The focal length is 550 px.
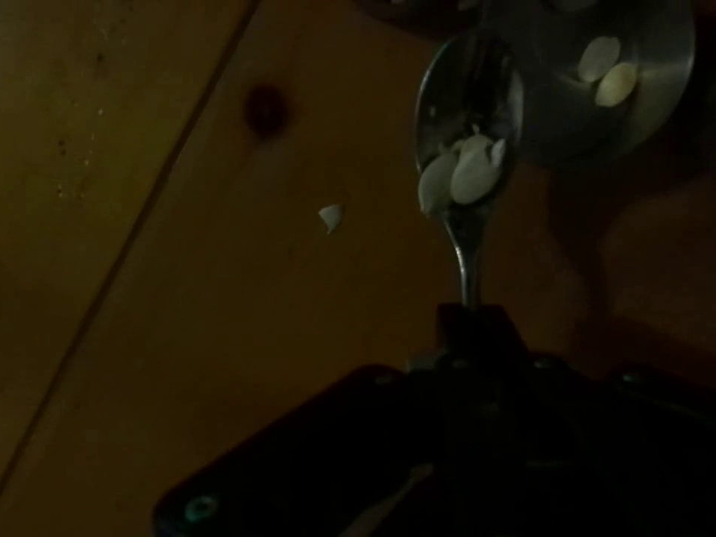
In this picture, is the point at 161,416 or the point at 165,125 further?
the point at 161,416

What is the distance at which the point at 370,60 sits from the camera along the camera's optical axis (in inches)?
8.04

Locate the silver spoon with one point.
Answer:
(467, 233)

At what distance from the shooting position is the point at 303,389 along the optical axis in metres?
0.233

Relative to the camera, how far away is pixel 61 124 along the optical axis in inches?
8.13

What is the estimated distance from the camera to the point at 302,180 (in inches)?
8.39

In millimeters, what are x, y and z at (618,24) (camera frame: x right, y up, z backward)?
(97, 91, -200)

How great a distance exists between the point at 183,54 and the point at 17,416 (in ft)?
0.528

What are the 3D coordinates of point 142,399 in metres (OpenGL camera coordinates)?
(-0.089, -0.054, -0.230)

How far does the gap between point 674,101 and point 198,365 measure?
20.4cm

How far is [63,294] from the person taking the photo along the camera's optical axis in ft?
0.721

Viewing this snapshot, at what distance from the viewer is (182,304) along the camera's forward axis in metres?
0.222

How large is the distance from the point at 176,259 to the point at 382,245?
0.082 m

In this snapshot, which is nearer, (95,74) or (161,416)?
(95,74)

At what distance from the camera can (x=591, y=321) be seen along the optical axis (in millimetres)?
231

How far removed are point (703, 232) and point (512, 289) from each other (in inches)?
3.26

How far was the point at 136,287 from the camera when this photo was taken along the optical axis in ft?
0.722
